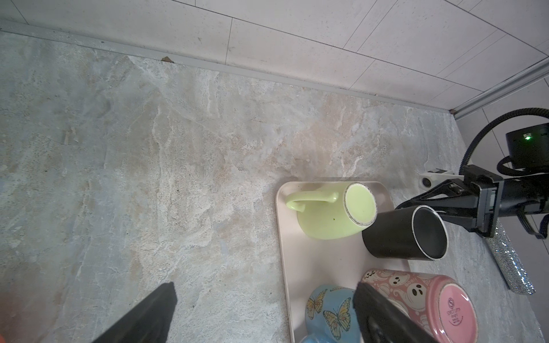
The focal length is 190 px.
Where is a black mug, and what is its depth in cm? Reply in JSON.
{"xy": [407, 233], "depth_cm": 29.3}
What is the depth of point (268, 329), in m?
0.271
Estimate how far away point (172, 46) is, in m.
0.352
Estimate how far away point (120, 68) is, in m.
0.303
